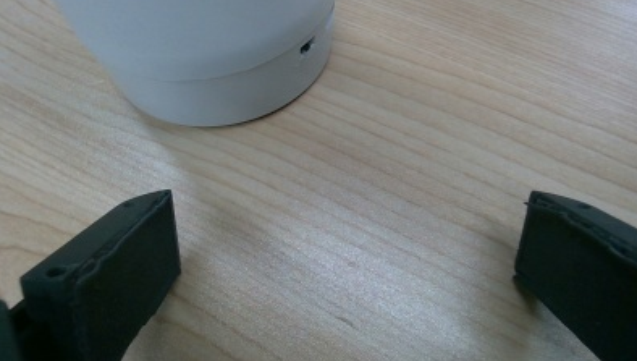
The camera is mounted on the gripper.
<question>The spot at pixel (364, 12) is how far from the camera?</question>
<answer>~14.1 cm.</answer>
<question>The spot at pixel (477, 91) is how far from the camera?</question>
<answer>~12.2 cm.</answer>
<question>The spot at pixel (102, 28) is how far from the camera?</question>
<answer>~8.2 cm.</answer>
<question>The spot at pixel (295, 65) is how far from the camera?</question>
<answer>~10.7 cm.</answer>
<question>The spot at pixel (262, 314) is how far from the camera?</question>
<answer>~9.0 cm.</answer>
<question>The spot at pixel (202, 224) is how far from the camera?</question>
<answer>~10.1 cm.</answer>
